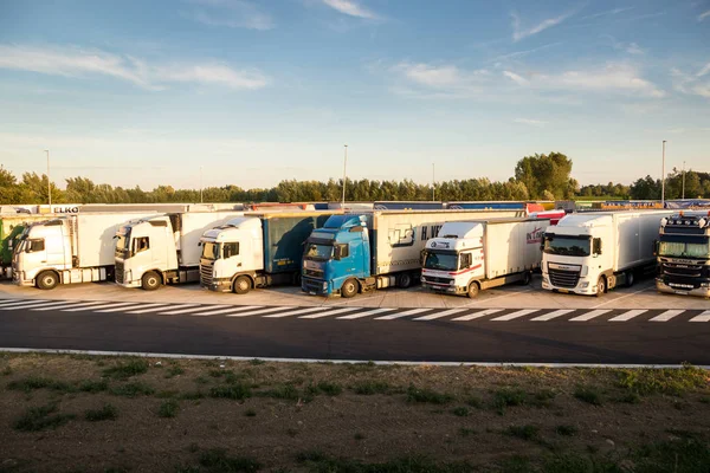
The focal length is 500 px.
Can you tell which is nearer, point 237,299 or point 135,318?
point 135,318

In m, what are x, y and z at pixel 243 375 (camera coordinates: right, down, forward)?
(-2.52, 3.14, 11.21)

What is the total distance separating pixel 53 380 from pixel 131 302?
1156 centimetres

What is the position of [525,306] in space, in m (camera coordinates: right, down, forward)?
(6.79, 2.79, 19.72)

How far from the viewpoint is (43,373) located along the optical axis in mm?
11352

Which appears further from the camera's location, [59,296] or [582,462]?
[59,296]

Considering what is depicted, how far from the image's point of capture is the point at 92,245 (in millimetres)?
25750

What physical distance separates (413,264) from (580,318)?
858cm

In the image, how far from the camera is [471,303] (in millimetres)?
20719

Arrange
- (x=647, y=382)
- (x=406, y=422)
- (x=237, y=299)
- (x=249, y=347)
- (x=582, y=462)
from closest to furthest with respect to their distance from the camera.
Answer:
(x=582, y=462) → (x=406, y=422) → (x=647, y=382) → (x=249, y=347) → (x=237, y=299)

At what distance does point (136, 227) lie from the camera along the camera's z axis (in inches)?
942

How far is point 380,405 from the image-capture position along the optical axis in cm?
938

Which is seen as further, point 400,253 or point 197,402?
point 400,253

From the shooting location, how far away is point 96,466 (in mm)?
6977

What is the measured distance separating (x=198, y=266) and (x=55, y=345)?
38.4ft

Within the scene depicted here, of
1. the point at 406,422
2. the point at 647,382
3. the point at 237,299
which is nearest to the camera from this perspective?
the point at 406,422

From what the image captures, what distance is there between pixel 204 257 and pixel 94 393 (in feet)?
45.7

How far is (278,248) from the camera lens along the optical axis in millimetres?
24234

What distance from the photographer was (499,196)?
261 ft

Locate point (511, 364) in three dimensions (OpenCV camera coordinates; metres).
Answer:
(3.83, 3.14, 12.14)

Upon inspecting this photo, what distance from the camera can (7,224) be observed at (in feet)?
91.6

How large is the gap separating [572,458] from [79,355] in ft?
39.0

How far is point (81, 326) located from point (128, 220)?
11.0 m
